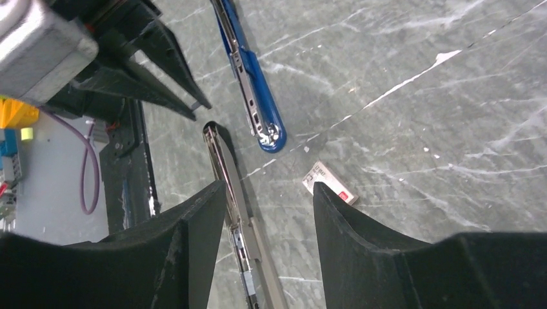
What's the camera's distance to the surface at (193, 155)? about 41.5cm
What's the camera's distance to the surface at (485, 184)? about 23.0cm
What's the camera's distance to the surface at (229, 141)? about 38.2cm
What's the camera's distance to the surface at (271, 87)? about 36.5cm
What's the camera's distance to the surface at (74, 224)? about 54.3cm
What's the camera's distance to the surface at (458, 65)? about 25.8cm
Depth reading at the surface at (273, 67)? about 37.0cm
